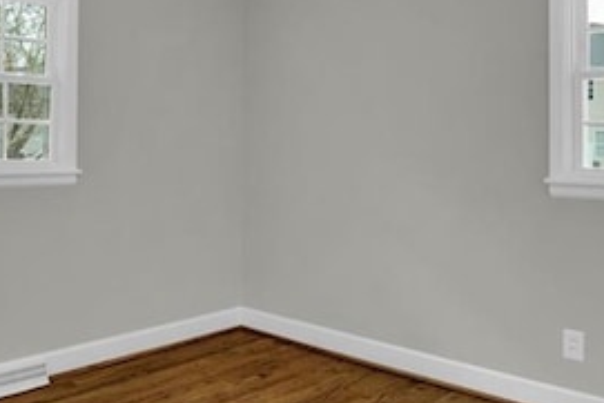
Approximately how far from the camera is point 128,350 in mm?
4210

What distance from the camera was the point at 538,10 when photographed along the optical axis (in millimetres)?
3576

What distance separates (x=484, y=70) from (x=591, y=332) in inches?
53.6

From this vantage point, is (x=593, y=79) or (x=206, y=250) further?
(x=206, y=250)

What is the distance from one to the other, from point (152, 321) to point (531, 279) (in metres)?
2.18

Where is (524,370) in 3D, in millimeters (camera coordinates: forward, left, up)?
(3761, -1076, -817)

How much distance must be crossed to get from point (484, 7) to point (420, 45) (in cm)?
41

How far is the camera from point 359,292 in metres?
4.36

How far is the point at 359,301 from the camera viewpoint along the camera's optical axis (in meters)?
4.36

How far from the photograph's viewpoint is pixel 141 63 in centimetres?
416

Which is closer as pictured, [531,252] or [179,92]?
[531,252]

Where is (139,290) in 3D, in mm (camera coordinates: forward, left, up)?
(4281, 1001, -534)

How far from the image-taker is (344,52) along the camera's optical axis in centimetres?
430

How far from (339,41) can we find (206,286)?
1814 mm

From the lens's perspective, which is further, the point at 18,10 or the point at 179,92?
the point at 179,92

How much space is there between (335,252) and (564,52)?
69.2 inches

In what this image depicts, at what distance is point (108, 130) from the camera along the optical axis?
158 inches

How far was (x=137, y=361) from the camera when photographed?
4.15m

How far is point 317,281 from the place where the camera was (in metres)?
4.56

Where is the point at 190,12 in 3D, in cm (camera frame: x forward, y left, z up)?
(442, 73, 123)

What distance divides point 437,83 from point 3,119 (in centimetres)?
235
